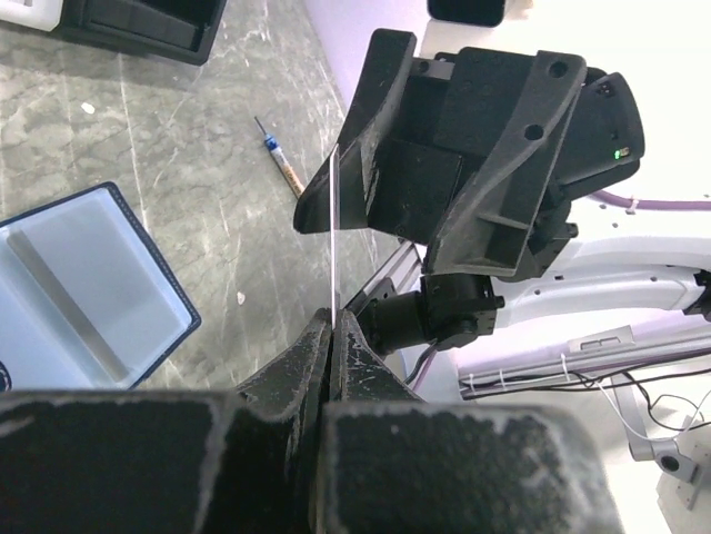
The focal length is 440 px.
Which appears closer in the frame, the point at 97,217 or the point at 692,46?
the point at 97,217

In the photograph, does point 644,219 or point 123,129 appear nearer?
point 123,129

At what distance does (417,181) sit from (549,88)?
0.072 metres

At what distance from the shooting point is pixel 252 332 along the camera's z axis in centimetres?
33.9

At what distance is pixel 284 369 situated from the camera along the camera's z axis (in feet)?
0.302

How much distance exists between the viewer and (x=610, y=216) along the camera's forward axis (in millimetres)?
349

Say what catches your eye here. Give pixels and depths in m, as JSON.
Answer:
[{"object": "thin syringe", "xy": [278, 158], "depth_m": 0.440}]

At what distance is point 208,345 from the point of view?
29.4cm

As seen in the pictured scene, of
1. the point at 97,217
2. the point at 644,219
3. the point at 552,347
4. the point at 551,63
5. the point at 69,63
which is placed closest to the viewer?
the point at 551,63

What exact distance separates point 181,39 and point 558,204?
0.287 metres

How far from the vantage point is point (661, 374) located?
0.723 meters

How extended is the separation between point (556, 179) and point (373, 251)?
13.99 inches

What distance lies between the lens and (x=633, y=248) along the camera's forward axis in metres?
0.360

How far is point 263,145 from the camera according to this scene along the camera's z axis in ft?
1.418

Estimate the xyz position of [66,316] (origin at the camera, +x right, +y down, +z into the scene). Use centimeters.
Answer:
(-13.6, 2.2, 20.3)

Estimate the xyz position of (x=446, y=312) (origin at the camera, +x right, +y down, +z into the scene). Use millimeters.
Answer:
(94, 43, 445)

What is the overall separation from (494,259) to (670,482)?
83.5 cm

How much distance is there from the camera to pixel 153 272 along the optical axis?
0.834 feet
